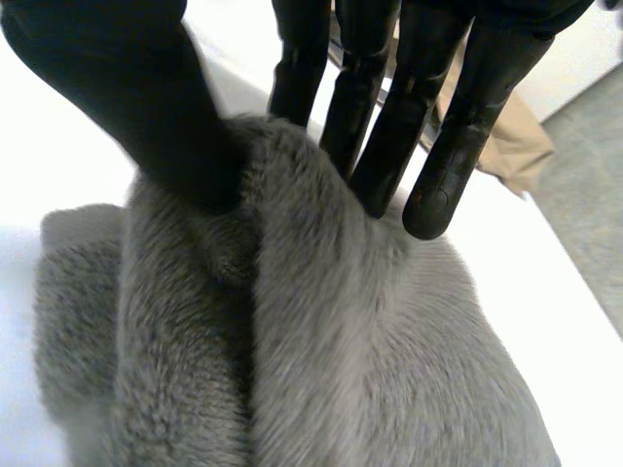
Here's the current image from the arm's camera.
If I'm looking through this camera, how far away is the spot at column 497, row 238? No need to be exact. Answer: Looks like 50 centimetres.
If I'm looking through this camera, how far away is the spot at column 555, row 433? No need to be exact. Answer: Looks like 32 centimetres.
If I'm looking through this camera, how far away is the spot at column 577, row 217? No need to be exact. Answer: Looks like 68 centimetres.
